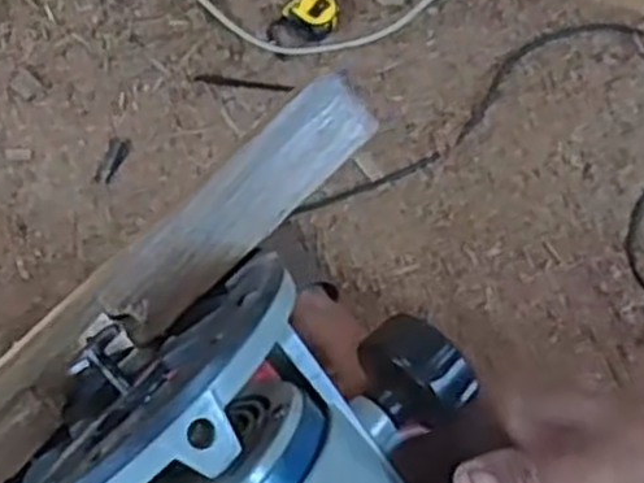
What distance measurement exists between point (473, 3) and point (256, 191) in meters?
1.098

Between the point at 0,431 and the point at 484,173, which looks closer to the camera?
the point at 0,431

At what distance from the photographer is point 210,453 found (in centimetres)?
29.8

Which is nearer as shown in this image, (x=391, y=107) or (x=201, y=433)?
(x=201, y=433)

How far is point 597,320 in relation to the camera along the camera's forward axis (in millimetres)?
1326

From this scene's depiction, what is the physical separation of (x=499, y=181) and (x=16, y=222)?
68.6cm

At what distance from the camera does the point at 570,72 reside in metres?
1.382

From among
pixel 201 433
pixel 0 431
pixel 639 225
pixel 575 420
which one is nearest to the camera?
pixel 201 433

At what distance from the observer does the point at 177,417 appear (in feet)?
0.969

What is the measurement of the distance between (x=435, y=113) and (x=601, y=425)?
39.08 inches

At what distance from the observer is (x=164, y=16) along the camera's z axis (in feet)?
4.460

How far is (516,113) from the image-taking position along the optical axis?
4.444 ft

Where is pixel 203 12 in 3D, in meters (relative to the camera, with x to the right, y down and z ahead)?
(-0.176, -0.339, 1.360)

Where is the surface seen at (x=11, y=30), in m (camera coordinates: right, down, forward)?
(-0.465, -0.316, 1.346)

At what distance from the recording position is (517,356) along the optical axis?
1314 millimetres

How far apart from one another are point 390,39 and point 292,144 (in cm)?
103.2

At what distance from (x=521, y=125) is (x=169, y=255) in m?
1.050

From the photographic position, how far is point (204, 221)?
37.6 centimetres

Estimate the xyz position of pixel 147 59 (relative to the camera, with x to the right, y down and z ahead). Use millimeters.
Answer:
(-258, -269, 1348)

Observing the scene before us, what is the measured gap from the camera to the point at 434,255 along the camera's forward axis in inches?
51.67

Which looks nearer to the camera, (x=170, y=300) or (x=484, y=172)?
(x=170, y=300)

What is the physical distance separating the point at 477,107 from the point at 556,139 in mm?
118

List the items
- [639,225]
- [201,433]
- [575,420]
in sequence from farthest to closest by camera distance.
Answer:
1. [639,225]
2. [575,420]
3. [201,433]
